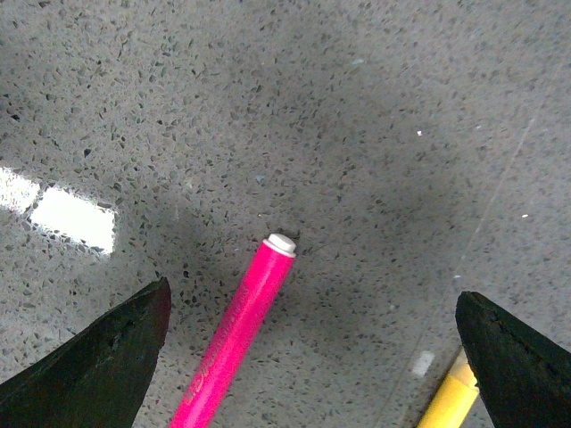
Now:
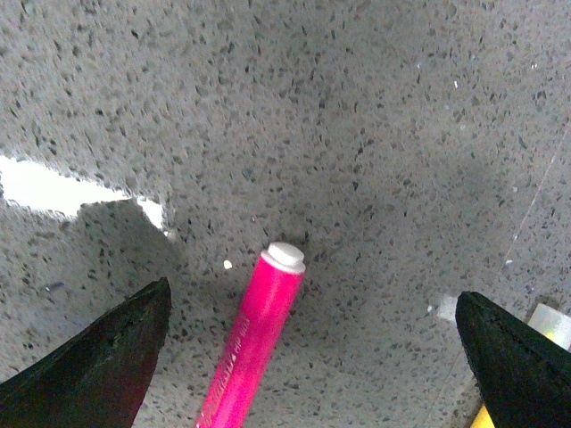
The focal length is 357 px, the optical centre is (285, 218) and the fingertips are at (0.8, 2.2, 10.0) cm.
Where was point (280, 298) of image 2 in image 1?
[273, 275]
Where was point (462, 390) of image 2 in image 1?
[416, 385]
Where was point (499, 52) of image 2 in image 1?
[451, 114]
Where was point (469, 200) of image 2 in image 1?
[427, 221]
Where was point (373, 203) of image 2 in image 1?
[351, 214]
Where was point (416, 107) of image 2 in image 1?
[389, 146]
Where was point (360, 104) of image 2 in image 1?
[348, 139]
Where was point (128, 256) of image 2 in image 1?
[162, 231]
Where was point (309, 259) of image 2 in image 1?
[298, 251]
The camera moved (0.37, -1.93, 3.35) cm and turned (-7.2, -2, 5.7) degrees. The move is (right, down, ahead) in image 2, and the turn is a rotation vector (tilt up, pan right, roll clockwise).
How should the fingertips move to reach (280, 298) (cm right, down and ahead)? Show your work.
In image 1: (273, 275)
Lens distortion: small
Corrected for the turn = (273, 275) rotated by (7.2, 2, -5.7) degrees = (289, 230)
Shift in y = 230 - 298 = -68 px
Pixels from centre = 230 - 218 = 12 px
Depth = (focal length × move down - pixels from centre × move ahead) / shift = (357 × (-1.93) - 12 × 3.35) / (-68) = (-689.01 - 40.2) / (-68) = -729.21 / (-68) = 10.7 cm
Right of the camera = (x - centre x) × depth / focal length = (280 - 285) × 10.7 / 357 = -0.1 cm
Down from the camera = (y - centre y) × depth / focal length = (298 - 218) × 10.7 / 357 = 2.4 cm
Offset = (right, down, depth) - fingertips = (-0.1, 2.4, 10.7) - (0.8, 2.2, 10.0) = (-0.9, 0.2, 0.7) cm
If I closed now, would that point be between the fingertips? yes
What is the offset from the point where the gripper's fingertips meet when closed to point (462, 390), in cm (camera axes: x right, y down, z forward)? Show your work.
In image 1: (416, 385)
Lens distortion: small
Corrected for the turn = (416, 385) rotated by (7.2, 2, -5.7) degrees = (437, 321)
Shift in y = 321 - 390 = -69 px
Pixels from centre = 321 - 218 = 103 px
Depth = (focal length × move down - pixels from centre × move ahead) / shift = (357 × (-1.93) - 103 × 3.35) / (-69) = (-689.01 - 345.05) / (-69) = -1034.06 / (-69) = 15.0 cm
Right of the camera ≈ 7.6 cm
Down from the camera ≈ 7.3 cm
Offset = (right, down, depth) - fingertips = (7.6, 7.3, 15.0) - (0.8, 2.2, 10.0) = (6.8, 5.1, 5.0) cm
If I closed now, would that point be between the fingertips? no
